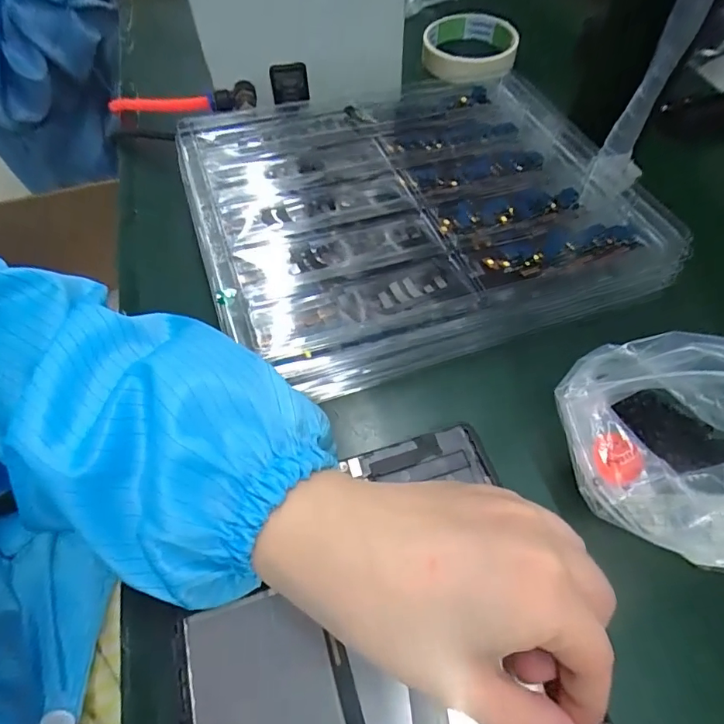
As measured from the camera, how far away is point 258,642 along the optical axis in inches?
7.67

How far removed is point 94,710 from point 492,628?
1.119 ft

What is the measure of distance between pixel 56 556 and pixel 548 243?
0.452 metres

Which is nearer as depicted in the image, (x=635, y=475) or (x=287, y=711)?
(x=287, y=711)

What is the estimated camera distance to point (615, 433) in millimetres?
235

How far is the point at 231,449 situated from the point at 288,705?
0.101 m

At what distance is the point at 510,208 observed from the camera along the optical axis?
1.034 feet

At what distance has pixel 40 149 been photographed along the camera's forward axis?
708 mm

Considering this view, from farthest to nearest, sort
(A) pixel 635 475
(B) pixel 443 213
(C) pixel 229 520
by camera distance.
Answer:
(B) pixel 443 213 → (A) pixel 635 475 → (C) pixel 229 520

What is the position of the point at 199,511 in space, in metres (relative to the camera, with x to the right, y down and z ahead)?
(-0.055, 0.050, 0.163)

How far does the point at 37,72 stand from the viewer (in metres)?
0.587

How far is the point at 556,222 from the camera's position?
0.302 m

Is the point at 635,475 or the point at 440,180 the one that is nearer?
the point at 635,475

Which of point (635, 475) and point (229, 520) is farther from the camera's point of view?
point (635, 475)

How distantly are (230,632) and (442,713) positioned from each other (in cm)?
8.8

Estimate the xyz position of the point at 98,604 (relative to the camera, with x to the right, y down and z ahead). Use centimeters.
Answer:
(-21.0, 19.3, 38.5)

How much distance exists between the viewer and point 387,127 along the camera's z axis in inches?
13.97

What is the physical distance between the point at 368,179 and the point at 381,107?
93 mm

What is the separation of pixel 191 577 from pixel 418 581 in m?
0.083

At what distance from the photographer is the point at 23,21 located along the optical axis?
1.828ft

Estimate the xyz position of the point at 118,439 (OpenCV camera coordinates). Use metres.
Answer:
(-0.089, 0.028, 0.177)

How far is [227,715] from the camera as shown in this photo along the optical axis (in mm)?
182

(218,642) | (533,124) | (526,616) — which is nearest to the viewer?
(526,616)
